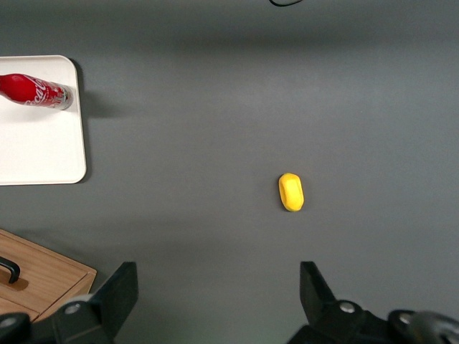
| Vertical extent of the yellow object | 47 mm |
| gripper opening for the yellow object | 45 mm |
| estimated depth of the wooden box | 541 mm |
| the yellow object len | 80 mm |
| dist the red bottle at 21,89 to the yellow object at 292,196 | 517 mm |
